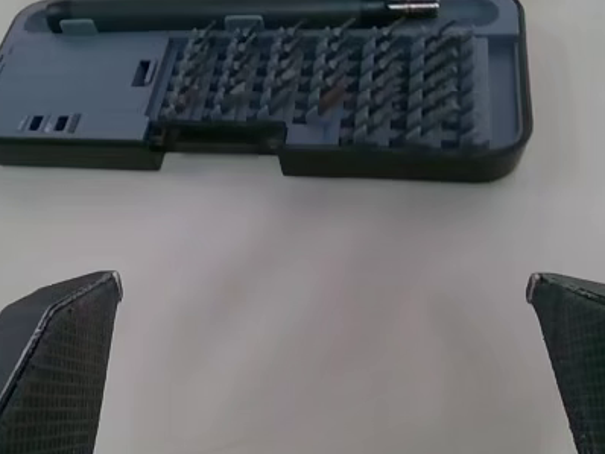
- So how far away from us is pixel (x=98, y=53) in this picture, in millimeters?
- 238 mm
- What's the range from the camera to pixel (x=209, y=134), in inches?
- 8.5 in
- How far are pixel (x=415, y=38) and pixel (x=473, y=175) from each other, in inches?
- 2.3 in
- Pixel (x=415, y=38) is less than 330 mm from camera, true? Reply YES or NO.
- YES
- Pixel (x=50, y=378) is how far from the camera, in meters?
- 0.067 m
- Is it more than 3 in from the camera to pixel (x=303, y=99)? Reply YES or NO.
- YES
